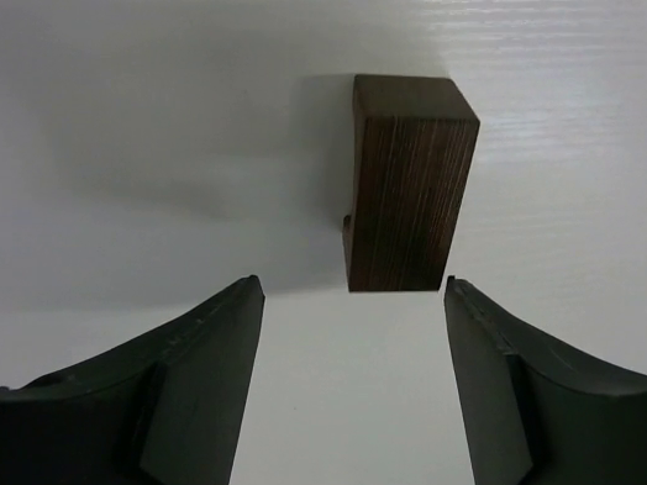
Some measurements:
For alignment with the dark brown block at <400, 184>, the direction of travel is right.
